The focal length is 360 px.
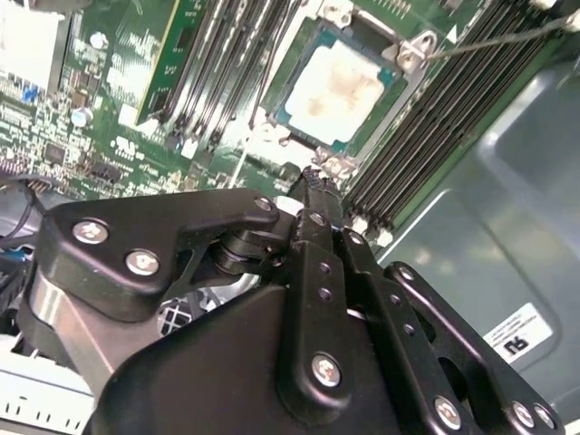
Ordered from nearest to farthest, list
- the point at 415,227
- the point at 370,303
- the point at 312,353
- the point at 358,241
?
the point at 312,353 → the point at 370,303 → the point at 358,241 → the point at 415,227

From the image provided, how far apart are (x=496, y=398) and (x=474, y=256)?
0.379 feet

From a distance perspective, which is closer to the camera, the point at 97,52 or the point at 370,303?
the point at 370,303

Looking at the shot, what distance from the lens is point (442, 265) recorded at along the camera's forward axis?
202 millimetres

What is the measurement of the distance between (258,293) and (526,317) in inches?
4.91

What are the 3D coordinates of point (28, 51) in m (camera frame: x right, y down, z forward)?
(-0.131, -0.083, 0.180)

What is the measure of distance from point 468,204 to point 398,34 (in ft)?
0.327

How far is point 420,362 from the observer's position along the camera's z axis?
2.96 inches

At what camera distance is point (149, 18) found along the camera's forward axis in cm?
17.9

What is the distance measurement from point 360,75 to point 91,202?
15.4 centimetres

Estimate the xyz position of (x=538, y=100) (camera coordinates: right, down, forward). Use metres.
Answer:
(0.135, -0.063, 0.192)

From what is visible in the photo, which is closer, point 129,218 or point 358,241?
point 129,218

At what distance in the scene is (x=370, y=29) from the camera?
18.0 centimetres

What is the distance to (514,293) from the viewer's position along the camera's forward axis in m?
0.156

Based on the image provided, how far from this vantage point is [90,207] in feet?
0.245

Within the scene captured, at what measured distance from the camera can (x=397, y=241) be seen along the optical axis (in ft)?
0.817

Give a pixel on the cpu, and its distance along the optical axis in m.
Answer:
[337, 83], 0.189 m

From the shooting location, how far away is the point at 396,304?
0.302 ft
